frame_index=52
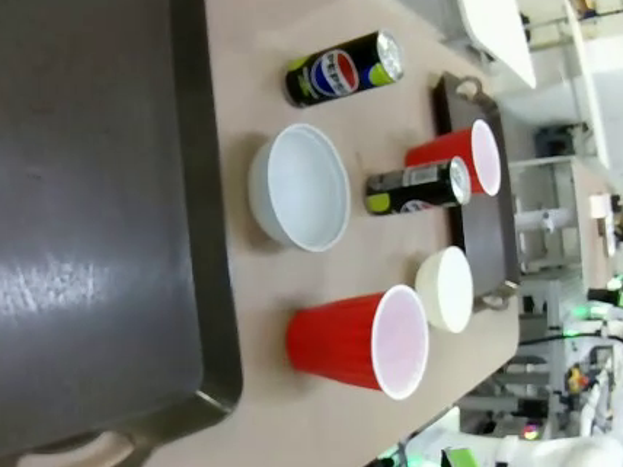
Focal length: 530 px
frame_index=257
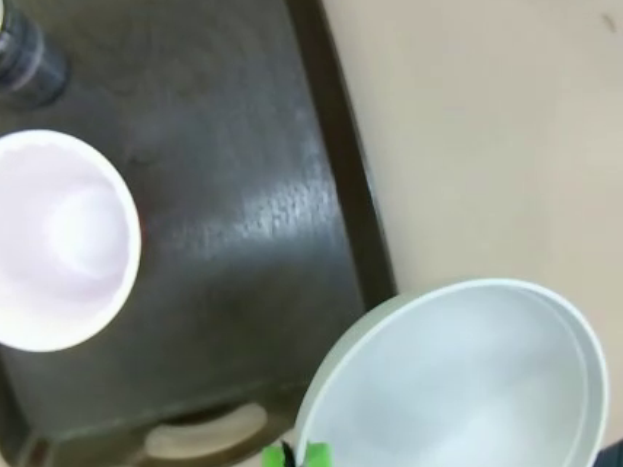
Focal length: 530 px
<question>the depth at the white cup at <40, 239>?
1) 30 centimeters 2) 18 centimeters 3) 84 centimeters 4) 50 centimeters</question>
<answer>1)</answer>
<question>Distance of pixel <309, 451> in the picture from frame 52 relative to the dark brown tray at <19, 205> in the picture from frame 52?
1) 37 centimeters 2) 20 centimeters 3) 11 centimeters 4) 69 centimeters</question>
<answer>1)</answer>
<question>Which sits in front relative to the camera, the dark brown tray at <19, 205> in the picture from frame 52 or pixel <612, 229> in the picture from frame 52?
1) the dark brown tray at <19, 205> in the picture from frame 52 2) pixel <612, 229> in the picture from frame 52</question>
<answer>1)</answer>
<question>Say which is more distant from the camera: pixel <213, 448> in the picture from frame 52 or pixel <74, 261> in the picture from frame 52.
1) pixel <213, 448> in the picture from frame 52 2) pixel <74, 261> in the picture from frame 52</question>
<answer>1)</answer>
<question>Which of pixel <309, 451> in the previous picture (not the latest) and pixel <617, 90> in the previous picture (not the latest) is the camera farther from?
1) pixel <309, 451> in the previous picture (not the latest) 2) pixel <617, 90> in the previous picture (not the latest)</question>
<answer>2)</answer>
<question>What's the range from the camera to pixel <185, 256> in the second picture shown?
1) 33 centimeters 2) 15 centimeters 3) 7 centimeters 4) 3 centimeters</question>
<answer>1)</answer>
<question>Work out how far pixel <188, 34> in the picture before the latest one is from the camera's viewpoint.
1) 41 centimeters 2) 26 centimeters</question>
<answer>1)</answer>
